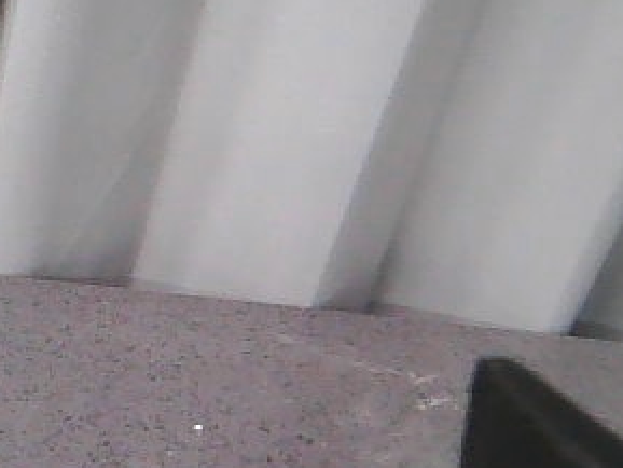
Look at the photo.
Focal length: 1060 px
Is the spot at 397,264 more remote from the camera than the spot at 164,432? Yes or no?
yes

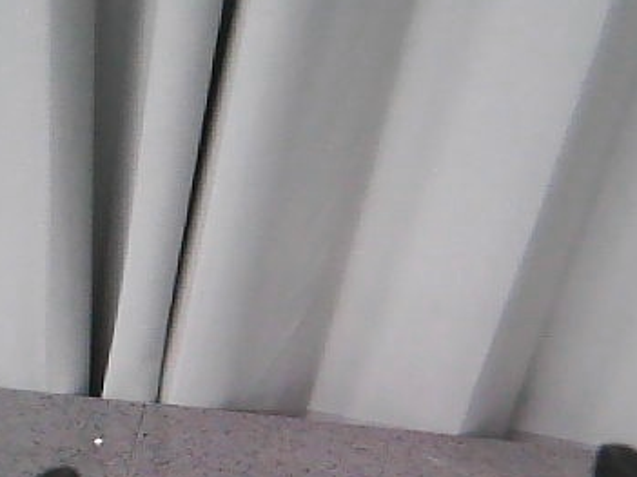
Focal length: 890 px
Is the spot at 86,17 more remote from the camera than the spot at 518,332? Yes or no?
no

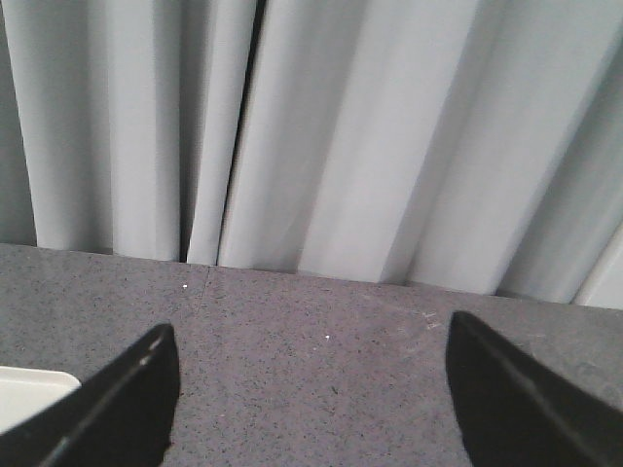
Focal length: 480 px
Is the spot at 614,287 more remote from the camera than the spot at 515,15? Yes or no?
yes

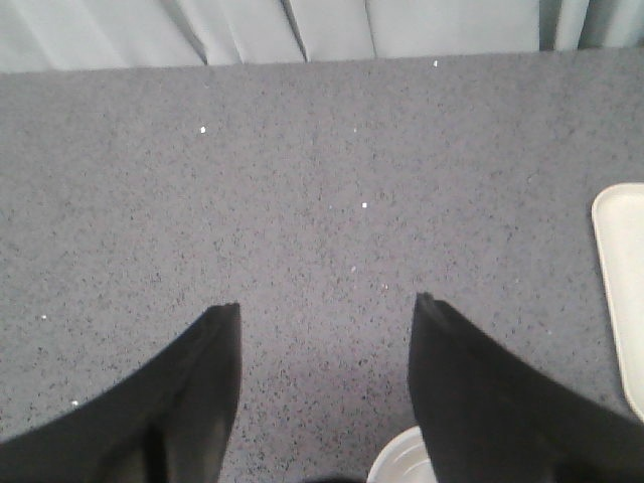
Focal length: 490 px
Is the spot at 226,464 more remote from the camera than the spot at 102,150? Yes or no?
no

